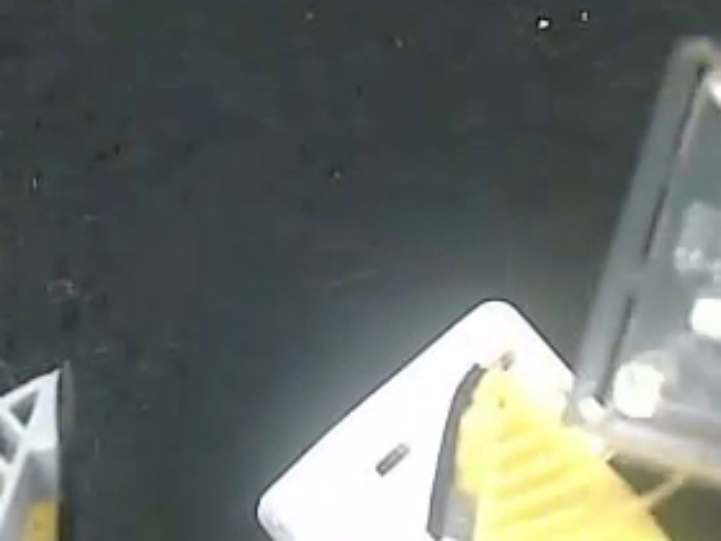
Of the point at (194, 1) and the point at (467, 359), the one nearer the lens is the point at (467, 359).
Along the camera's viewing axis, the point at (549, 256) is 21.0 centimetres out.
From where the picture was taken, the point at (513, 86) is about 22.1 centimetres away.
